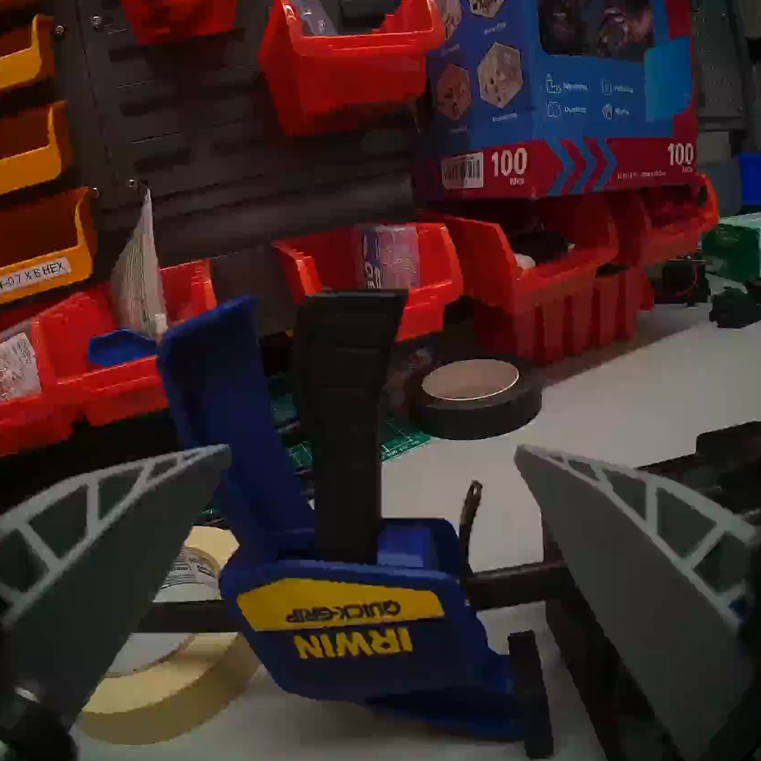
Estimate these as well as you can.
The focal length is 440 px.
[request] A person stands opposite the camera, facing it. Is 'reach right from the masking tape roll near (153,704)' the right advice for getting the black tape roll near (458,401)?
[reply] No
[request] A laser rangefinder at the camera fires one pulse that strikes both the masking tape roll near (153,704) and the black tape roll near (458,401). Does the reflection off the masking tape roll near (153,704) come back later?
[reply] No
[request] If you edit the photo so the black tape roll near (458,401) and the masking tape roll near (153,704) trade places, would the masking tape roll near (153,704) then be on the left or right of the black tape roll near (458,401)?
[reply] Right
[request] Suppose someone insists the masking tape roll near (153,704) is not farther from the camera than the black tape roll near (458,401). Are they right or wrong?
[reply] Right
